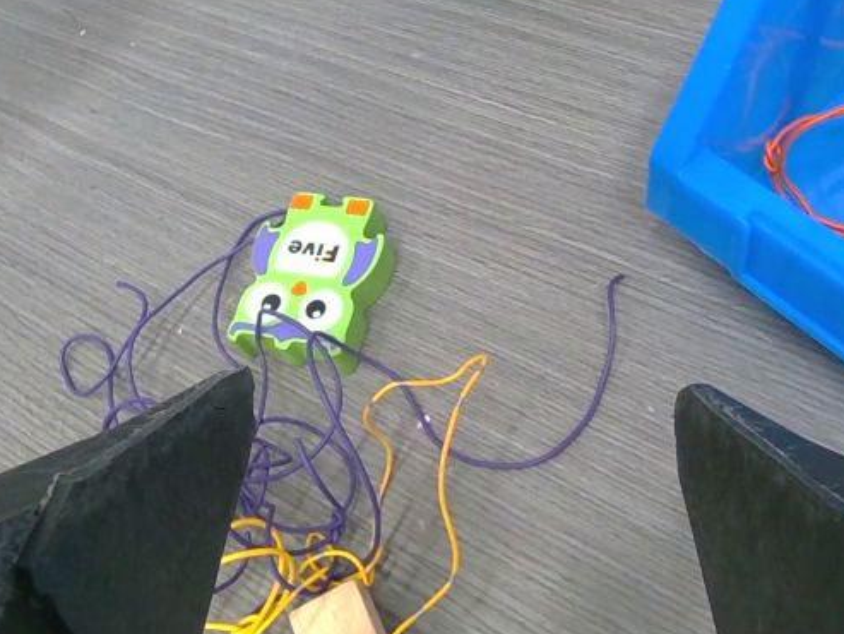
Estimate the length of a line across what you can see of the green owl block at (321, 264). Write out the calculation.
True span ≈ 6.8 cm
Edges: (292, 363), (339, 203)
Span in pixels = √((339 - 292)² + (363 - 203)²) = 167 px
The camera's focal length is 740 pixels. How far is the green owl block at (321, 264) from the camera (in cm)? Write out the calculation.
Depth = focal length · true span / span in pixels = 740 · 6.8 / 167 = 30.1 cm
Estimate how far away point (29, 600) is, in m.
0.08
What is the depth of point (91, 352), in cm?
31.1
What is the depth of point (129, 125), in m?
0.37
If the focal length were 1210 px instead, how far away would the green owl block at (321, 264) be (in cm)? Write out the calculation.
Depth = focal length · true span / span in pixels = 1210 · 6.8 / 167 = 49.3 cm
